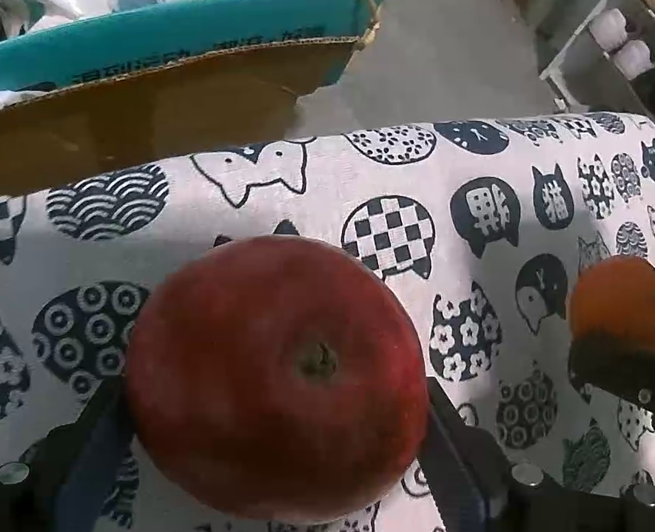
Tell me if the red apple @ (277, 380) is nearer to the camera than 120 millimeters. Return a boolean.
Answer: True
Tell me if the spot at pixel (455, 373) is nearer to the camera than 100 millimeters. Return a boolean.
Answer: False
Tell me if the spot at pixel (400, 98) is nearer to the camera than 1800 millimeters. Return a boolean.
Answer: True
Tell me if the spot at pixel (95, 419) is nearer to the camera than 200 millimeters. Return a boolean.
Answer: True
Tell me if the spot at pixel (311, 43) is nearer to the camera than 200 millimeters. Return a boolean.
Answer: False
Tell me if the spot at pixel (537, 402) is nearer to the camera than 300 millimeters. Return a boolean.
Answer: True
